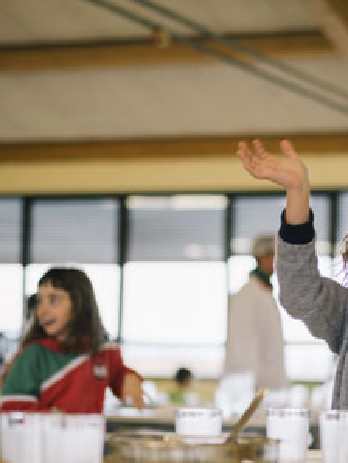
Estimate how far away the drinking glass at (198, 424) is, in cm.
179.7
